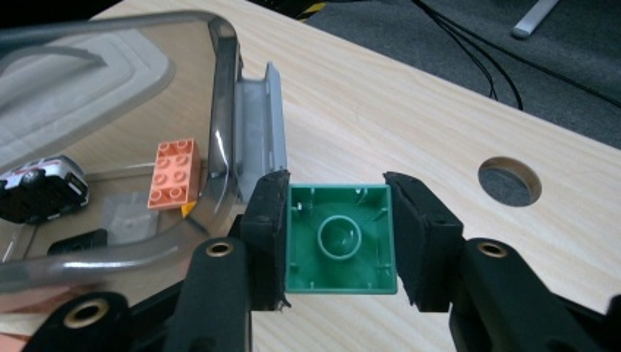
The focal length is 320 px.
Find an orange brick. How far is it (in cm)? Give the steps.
Location: (175, 175)
Endpoints: (153, 173), (199, 173)
Apparent span = 199 - 153 = 46 px
Actual span ≈ 3.6 cm
Distance = focal length × actual span / apparent span = 320 × 3.6 / 46 = 25.0 cm
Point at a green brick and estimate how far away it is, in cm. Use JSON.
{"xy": [337, 238], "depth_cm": 9.4}
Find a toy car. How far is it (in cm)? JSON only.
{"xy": [43, 182], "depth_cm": 23.9}
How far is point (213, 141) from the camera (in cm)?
14.3
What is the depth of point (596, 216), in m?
0.247
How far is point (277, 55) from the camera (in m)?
0.376
